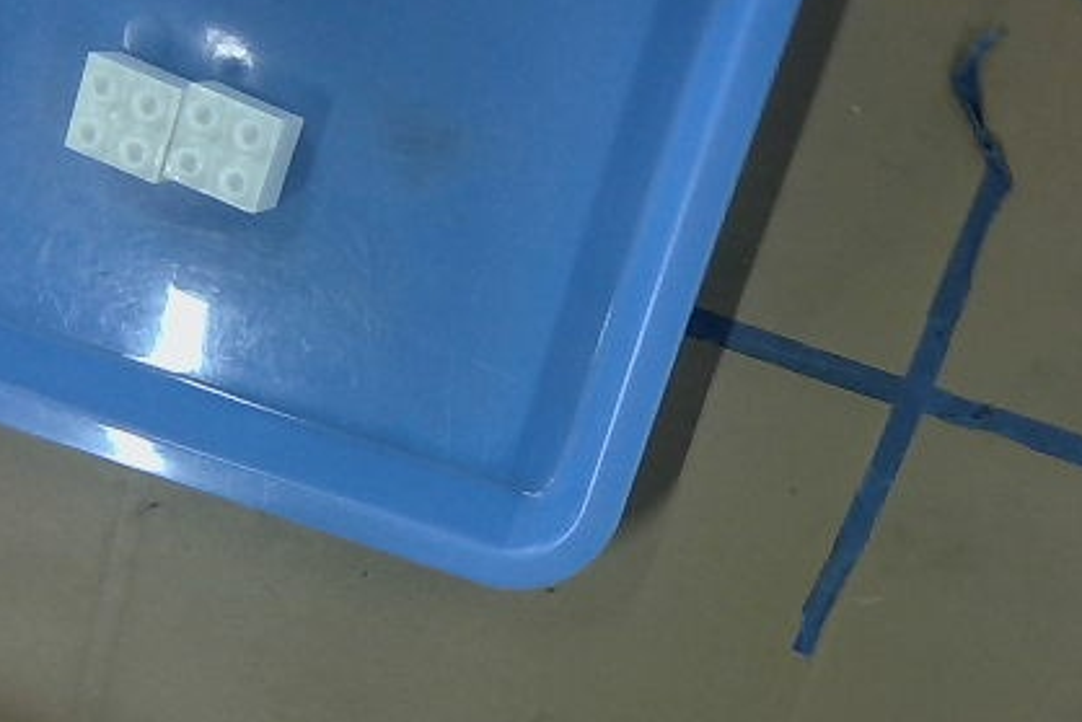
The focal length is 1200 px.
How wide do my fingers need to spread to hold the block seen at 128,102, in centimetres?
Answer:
3.3 centimetres
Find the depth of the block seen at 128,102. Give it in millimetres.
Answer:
378 millimetres
